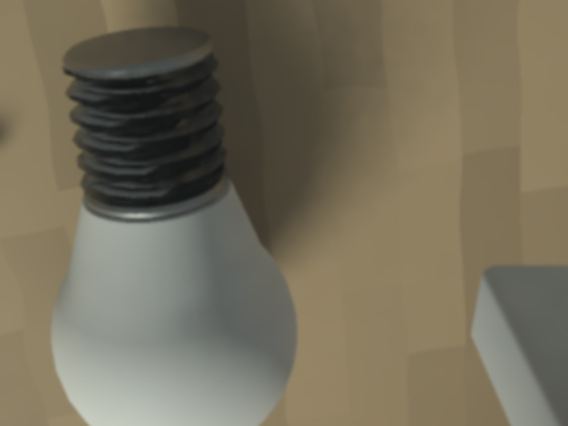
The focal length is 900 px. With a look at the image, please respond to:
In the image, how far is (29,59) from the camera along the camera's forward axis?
163 mm

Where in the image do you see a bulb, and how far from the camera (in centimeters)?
[165,257], 14.4 centimeters

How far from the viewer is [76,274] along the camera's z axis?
0.152 meters

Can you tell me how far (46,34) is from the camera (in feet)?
0.532

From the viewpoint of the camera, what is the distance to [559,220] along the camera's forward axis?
0.202 metres

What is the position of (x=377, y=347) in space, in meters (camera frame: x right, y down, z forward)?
(0.020, 0.030, 0.206)

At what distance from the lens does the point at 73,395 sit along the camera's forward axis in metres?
0.155

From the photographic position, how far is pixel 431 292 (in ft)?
0.667

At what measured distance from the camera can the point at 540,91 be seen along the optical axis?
18.9cm

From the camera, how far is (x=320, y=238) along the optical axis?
19.2 cm
